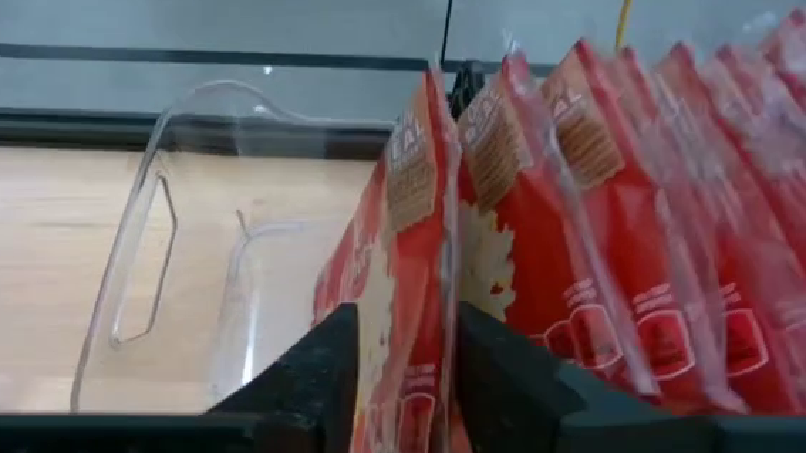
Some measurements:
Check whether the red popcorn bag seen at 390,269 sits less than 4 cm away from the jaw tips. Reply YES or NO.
YES
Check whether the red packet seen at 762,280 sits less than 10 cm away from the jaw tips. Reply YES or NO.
YES
